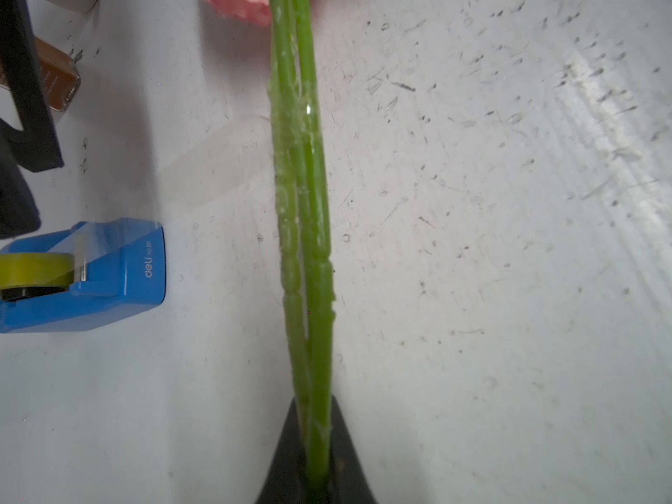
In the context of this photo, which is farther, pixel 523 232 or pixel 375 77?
pixel 375 77

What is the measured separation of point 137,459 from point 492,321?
21.1 cm

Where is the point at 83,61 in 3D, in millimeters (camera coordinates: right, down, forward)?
(-246, -173, 252)

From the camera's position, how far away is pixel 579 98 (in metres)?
0.103

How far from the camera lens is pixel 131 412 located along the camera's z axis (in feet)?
0.566

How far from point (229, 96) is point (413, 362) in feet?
0.559

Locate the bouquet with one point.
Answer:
(303, 219)

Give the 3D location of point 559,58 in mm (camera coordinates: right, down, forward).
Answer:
(79, -65, 107)

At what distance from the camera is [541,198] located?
0.104m

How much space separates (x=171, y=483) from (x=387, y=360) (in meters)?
0.143

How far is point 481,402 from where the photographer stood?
0.343 ft

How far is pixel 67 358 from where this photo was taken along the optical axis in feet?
0.681

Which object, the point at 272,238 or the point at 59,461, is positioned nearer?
the point at 272,238

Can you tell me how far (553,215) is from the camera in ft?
0.337

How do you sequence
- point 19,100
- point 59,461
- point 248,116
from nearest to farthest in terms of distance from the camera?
point 19,100
point 248,116
point 59,461

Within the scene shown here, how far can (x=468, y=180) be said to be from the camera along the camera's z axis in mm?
113

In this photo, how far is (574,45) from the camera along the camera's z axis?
10.5 cm

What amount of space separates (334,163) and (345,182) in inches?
0.44
